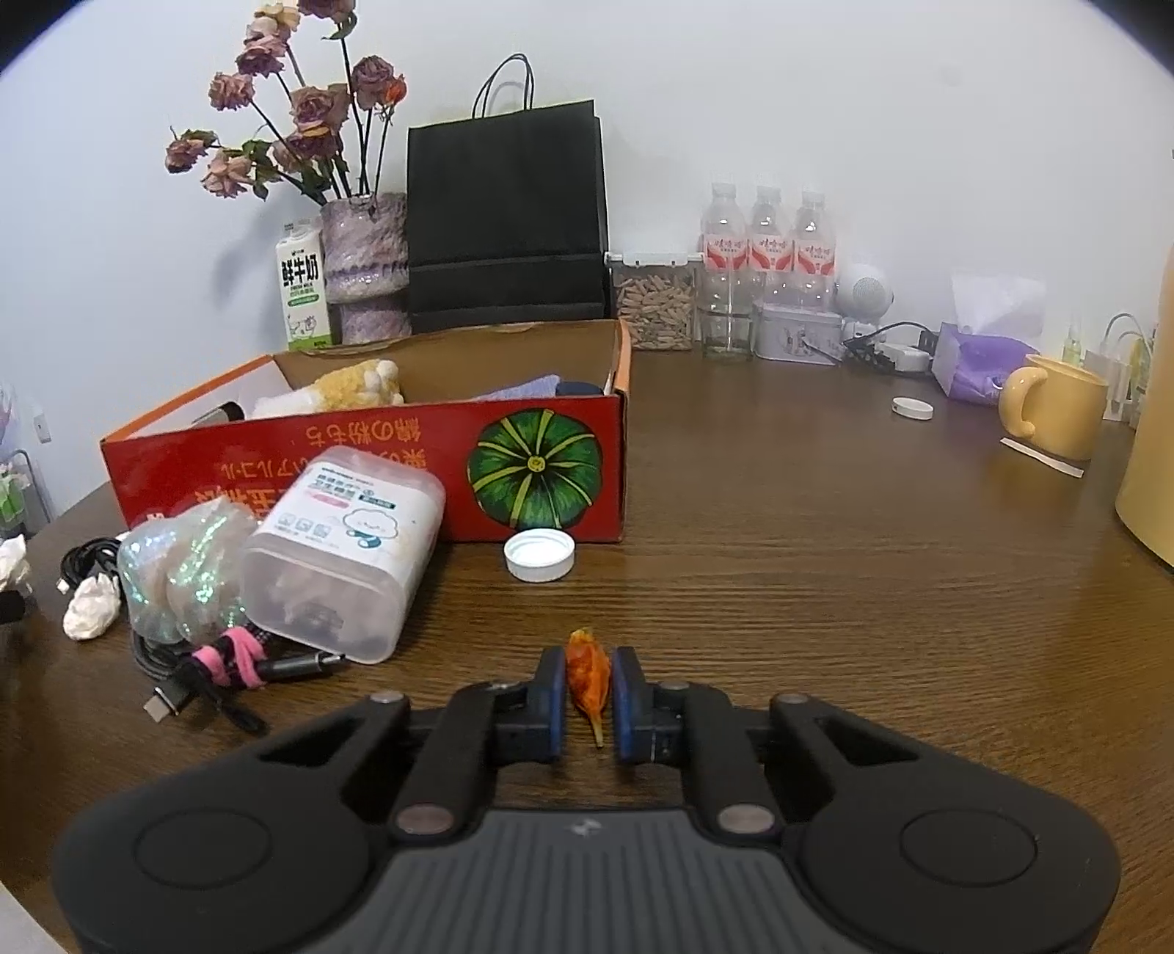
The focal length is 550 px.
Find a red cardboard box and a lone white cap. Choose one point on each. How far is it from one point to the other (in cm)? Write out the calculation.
Red cardboard box: pixel (410, 443), depth ≈ 23.1 cm
Lone white cap: pixel (539, 555), depth ≈ 23.4 cm
Gap in the image plane ≈ 7.6 cm
Depth gap = 23.4 - 23.1 = 0.3 cm
Straight-line distance = √(gap in the image plane² + depth gap²) = √(7.6² + 0.3²) = 7.6 cm
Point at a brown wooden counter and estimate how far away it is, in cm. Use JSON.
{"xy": [807, 557], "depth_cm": 23.9}
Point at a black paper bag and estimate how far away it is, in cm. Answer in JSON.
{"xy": [507, 219], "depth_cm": 58.6}
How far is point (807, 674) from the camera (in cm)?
17.6
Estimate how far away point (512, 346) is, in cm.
42.6
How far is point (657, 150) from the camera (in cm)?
61.1
